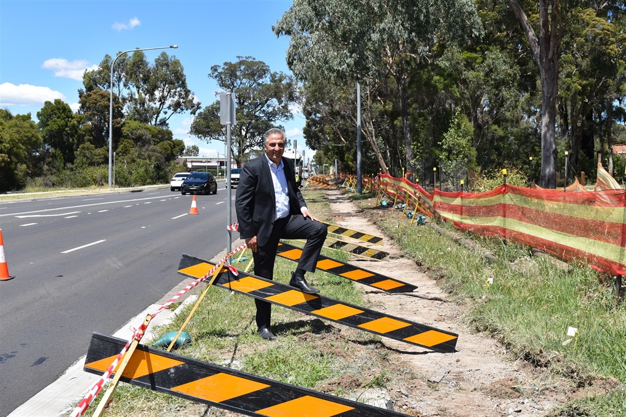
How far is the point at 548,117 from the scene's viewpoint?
21875 millimetres

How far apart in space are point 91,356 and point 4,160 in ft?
143

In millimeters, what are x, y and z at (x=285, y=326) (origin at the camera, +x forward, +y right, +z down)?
(6496, -293, 1250)

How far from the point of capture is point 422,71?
30156 mm

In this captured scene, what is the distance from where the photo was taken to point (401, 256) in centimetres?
1230

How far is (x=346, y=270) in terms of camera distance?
25.1 ft

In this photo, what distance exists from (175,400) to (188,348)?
1.13 m

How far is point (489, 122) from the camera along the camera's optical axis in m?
38.5

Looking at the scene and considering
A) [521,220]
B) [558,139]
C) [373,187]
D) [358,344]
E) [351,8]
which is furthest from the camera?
[558,139]

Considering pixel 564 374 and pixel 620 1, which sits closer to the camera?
pixel 564 374

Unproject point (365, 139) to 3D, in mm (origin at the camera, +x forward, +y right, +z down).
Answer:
(47562, 4097, -5371)

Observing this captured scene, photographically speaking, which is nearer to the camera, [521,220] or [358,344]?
[358,344]

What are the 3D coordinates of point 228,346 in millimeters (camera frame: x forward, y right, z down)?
(5805, -801, 1303)

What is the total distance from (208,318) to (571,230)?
4.74 m

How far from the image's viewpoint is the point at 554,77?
21.0 m

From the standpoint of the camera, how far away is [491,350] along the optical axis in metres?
5.95

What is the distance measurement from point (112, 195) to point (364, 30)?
78.9ft

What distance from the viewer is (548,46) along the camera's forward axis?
20531mm

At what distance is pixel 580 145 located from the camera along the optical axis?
55625mm

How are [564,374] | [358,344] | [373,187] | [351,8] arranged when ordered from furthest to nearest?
[373,187] > [351,8] > [358,344] > [564,374]

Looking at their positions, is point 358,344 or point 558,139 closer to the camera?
point 358,344

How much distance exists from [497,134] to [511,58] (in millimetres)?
5326

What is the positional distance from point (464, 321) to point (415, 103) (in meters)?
28.0
